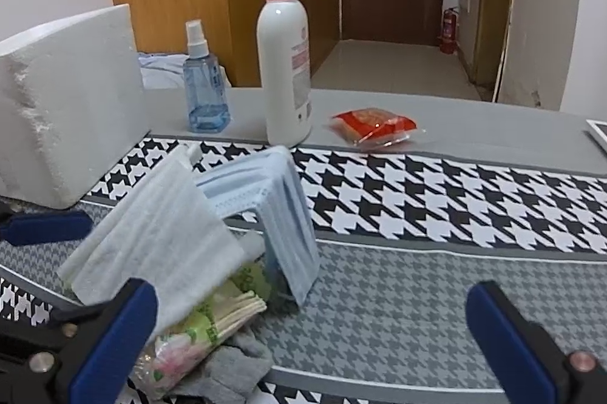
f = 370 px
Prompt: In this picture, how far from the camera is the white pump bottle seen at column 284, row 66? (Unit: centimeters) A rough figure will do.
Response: 33

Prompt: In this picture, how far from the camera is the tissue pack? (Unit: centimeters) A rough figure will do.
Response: 16

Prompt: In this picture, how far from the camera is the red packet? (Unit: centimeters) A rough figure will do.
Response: 36

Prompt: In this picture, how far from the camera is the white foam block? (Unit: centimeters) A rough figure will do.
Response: 26

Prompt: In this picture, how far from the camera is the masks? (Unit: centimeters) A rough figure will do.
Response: 17

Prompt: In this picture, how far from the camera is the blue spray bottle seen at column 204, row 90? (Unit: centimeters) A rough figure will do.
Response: 39

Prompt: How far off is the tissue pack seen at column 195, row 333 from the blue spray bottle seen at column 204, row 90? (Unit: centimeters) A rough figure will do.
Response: 30

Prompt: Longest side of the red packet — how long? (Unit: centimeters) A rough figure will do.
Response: 9

